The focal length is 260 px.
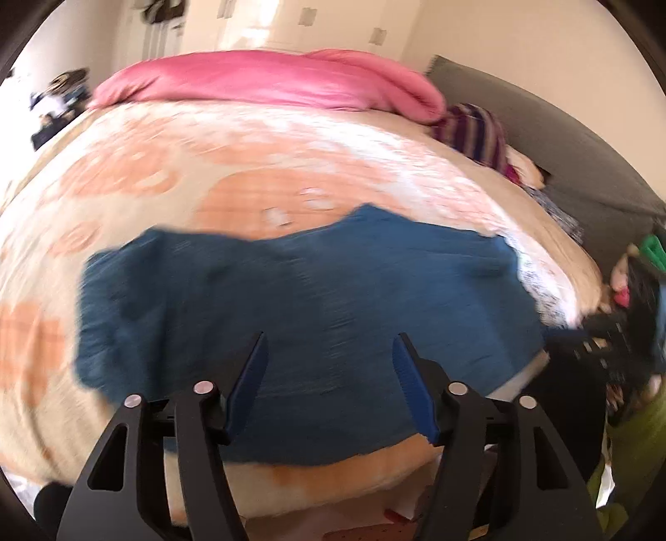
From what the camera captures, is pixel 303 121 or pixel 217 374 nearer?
pixel 217 374

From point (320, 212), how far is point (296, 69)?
73.7 cm

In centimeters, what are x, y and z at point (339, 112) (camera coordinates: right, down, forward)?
(3.2, -56.6, 76.5)

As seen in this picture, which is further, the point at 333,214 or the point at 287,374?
the point at 333,214

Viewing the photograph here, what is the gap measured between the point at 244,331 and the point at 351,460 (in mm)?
110

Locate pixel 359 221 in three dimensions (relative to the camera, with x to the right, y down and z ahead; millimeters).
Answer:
(30, -56, 266)

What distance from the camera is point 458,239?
1.035ft

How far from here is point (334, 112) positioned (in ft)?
2.476

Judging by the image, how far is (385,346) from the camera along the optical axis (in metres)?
0.179

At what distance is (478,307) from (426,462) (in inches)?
6.42

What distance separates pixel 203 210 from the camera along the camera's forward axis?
0.781 feet

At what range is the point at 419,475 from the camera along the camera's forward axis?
14.8cm

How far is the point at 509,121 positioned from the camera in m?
1.090

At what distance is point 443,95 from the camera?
59.09 inches

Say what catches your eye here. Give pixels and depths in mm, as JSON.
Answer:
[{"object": "blue pants", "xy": [308, 316], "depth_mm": 175}, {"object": "bed", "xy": [249, 166], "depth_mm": 323}]

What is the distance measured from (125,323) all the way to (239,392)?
7.7 cm

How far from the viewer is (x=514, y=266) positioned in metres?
0.317

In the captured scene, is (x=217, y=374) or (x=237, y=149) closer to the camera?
(x=217, y=374)
